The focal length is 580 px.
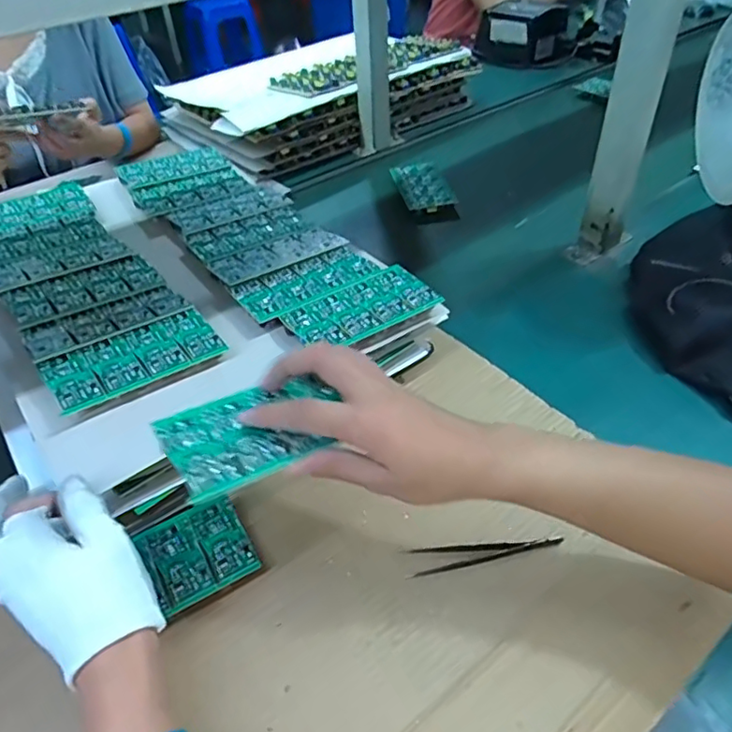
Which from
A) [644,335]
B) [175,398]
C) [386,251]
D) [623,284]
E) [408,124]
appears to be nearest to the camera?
[175,398]

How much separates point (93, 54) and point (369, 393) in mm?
962

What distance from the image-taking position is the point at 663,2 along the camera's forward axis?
0.561 meters

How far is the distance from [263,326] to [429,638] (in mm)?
293

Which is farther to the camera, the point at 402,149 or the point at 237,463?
the point at 402,149

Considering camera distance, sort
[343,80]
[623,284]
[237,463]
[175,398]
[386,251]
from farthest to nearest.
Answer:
[343,80]
[386,251]
[623,284]
[175,398]
[237,463]

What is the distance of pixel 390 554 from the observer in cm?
45.3

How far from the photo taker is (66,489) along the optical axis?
0.395 m

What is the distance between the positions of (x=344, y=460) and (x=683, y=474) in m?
0.210

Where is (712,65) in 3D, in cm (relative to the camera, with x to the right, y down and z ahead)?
(36.0, -31.2, 60.7)

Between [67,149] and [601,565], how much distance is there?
89.7 centimetres

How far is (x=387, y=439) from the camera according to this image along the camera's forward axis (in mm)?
367

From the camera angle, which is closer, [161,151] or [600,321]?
[600,321]

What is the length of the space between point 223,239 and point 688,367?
506mm

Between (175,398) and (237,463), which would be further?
(175,398)

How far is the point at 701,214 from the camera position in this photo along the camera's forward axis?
0.643 meters

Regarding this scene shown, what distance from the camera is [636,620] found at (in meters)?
0.426

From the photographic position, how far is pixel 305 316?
0.524 m

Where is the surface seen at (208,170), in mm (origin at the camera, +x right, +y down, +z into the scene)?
(-207, -256, 766)

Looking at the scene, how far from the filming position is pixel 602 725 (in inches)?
14.91

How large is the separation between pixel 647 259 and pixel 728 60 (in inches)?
8.15

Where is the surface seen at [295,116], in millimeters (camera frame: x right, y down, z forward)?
(-113, -399, 936)

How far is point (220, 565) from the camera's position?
444mm
